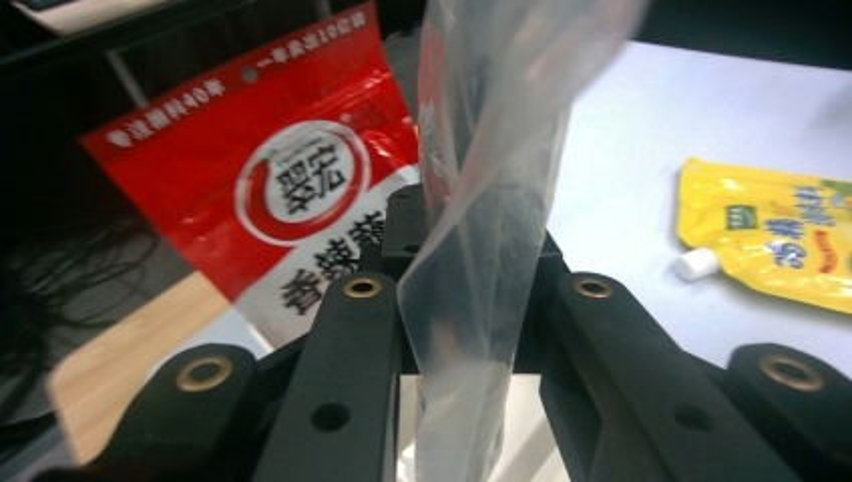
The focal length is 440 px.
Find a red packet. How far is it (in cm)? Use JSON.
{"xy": [262, 161], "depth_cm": 23.3}
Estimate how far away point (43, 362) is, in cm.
115.3
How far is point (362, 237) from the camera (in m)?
0.281
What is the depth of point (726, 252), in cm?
31.9
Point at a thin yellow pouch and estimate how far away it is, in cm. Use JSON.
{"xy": [764, 221], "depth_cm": 33.3}
